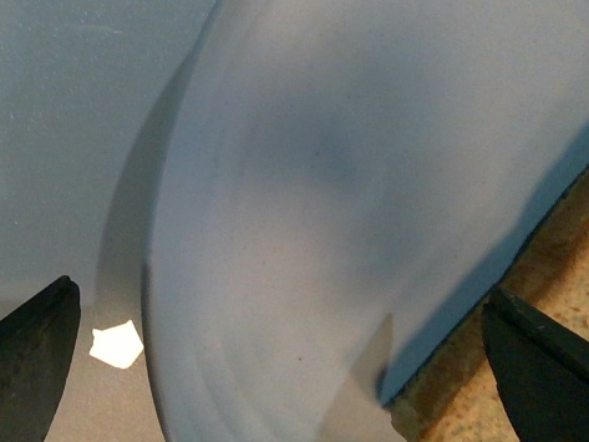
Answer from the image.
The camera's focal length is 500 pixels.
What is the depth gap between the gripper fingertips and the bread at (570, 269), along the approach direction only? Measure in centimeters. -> 2.1 centimeters.
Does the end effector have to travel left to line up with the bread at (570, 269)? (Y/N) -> N.
